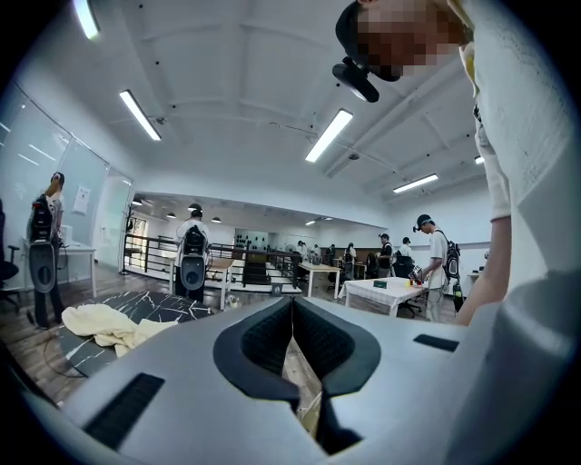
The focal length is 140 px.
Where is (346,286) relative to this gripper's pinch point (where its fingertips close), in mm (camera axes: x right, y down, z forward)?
(832, 782, 1790)

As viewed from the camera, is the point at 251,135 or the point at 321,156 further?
the point at 321,156

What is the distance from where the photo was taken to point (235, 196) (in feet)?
11.555

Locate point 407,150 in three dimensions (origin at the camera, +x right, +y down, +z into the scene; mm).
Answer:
(2995, -2088, 2567)

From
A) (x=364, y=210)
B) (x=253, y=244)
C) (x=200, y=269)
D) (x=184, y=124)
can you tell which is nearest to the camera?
(x=200, y=269)

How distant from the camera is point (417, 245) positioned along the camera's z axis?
3924 mm

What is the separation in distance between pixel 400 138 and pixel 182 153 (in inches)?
232.07

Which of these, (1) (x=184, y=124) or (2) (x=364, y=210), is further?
(2) (x=364, y=210)

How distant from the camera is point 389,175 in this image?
3.808m

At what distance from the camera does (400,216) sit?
15.360 ft

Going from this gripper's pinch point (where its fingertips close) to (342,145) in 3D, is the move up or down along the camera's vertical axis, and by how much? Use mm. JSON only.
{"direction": "up", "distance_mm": 1748}

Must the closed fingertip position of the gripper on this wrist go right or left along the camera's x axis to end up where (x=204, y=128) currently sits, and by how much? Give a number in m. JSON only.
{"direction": "left", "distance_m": 2.255}

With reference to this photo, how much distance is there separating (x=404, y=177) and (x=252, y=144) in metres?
4.667

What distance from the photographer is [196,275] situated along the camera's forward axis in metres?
1.532

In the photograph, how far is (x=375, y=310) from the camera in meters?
2.598

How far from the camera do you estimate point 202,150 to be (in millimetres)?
3335

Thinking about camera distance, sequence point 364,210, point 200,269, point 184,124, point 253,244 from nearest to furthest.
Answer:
point 200,269 < point 184,124 < point 364,210 < point 253,244

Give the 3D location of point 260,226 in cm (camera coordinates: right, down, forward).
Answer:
(-128.2, -20.6, 582.9)

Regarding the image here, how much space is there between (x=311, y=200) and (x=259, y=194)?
1.625m

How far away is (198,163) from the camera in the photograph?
3.286m

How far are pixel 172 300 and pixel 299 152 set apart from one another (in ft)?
13.607

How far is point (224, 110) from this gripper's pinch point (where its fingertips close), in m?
3.880

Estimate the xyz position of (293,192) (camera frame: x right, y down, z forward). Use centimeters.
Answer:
(9.2, -116.2, 404.6)

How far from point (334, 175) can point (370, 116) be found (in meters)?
2.267

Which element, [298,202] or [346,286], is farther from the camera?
[298,202]

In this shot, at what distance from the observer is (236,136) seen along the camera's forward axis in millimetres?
3114

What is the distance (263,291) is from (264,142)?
4.061 meters
